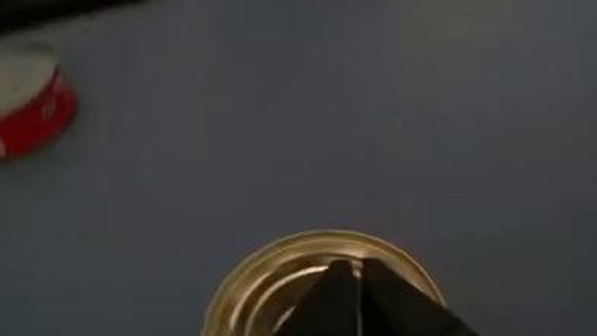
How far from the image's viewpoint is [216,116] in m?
0.333

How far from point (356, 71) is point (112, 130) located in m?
0.171

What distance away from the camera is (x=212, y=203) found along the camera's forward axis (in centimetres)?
27.9

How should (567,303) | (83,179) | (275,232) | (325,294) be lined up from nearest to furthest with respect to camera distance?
1. (325,294)
2. (567,303)
3. (275,232)
4. (83,179)

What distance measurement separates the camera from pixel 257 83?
0.353 m

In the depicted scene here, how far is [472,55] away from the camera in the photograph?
345 mm

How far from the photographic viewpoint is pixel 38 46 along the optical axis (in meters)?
0.429

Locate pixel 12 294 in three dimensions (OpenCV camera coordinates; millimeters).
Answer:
(-146, 65, 254)

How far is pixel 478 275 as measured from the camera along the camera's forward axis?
0.227m

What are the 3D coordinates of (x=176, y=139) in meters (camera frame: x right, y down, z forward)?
(-0.078, -0.018, 0.322)

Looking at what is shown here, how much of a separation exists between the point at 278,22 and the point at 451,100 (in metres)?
0.164

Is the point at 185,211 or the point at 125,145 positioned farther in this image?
the point at 125,145

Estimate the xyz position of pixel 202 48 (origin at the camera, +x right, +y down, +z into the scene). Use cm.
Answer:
(-7.5, -9.3, 39.5)

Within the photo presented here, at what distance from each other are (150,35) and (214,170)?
17.9 cm

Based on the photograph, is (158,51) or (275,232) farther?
(158,51)

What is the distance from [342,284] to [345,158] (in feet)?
0.677

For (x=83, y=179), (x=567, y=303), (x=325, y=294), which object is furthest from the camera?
(x=83, y=179)

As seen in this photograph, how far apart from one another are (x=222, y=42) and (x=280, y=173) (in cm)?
15.6

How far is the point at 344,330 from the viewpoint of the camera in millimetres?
70

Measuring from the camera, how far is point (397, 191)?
268 millimetres

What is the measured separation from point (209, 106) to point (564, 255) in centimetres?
23.2

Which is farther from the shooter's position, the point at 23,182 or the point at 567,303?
the point at 23,182

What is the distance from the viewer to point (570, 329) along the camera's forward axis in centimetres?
20.4
